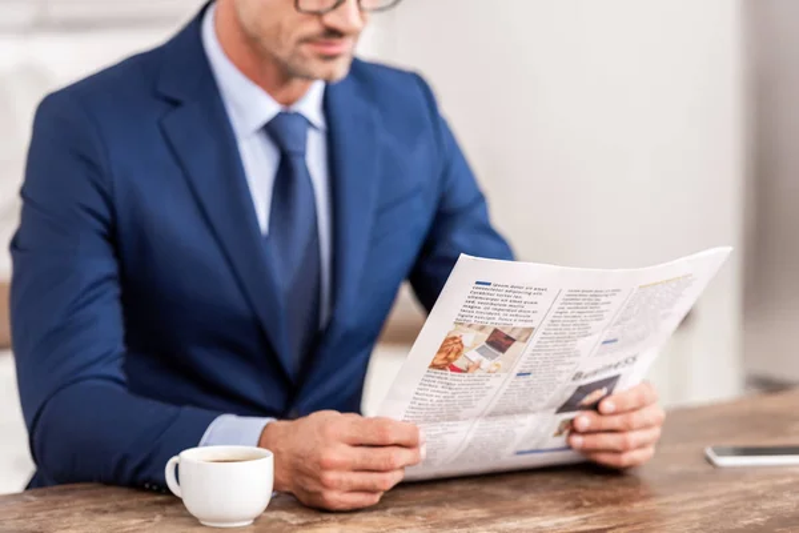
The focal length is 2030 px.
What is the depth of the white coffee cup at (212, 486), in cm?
142.5
